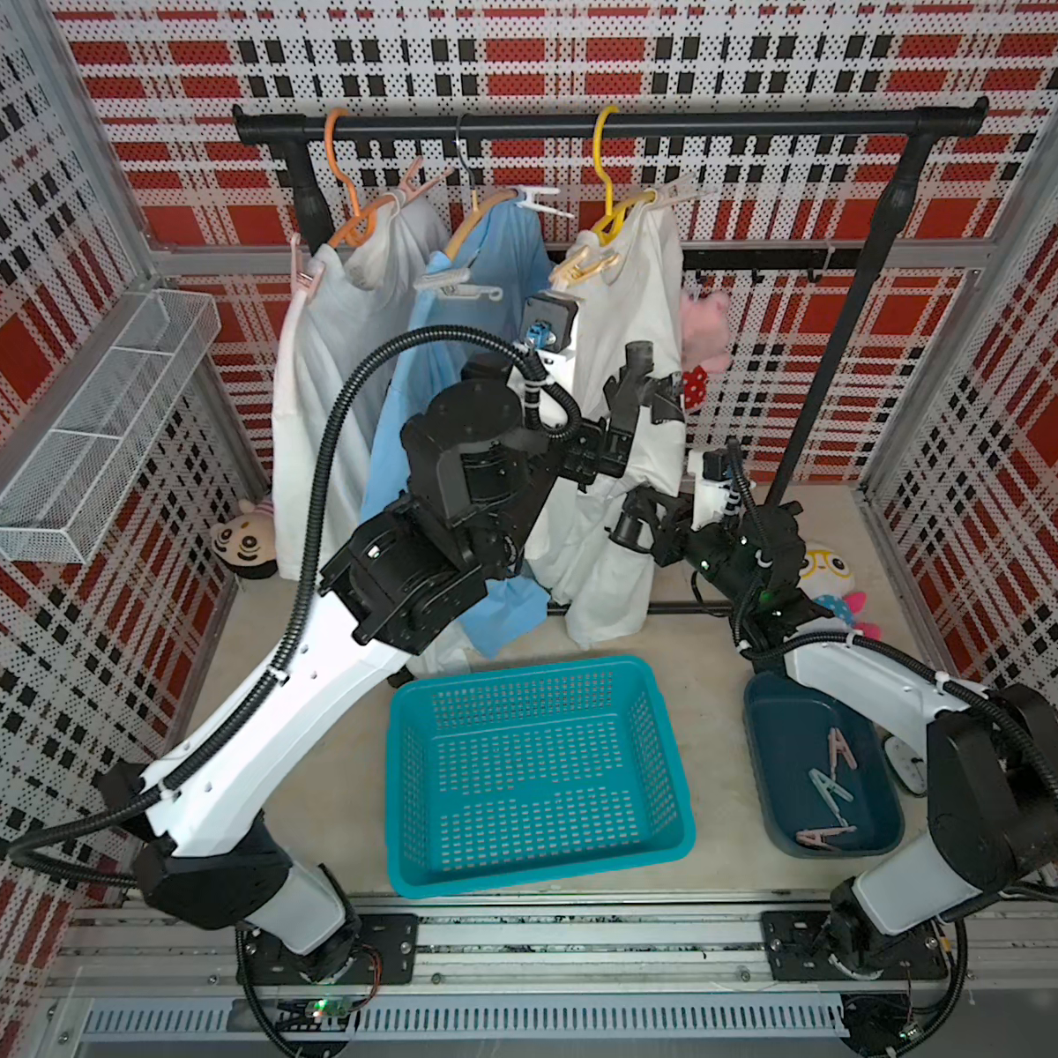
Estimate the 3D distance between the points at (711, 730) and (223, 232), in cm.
97.9
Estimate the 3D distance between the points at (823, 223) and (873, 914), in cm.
85.3
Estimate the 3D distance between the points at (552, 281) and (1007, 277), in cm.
75.2
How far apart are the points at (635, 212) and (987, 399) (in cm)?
63.9
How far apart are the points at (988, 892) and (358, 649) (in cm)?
47.6
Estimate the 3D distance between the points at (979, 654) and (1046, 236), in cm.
59.2
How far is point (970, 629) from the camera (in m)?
1.011
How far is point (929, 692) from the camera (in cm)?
50.9
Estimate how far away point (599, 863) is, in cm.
71.4
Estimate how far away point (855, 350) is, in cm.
106.8
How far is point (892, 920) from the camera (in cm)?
61.6
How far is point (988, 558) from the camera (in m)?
0.960
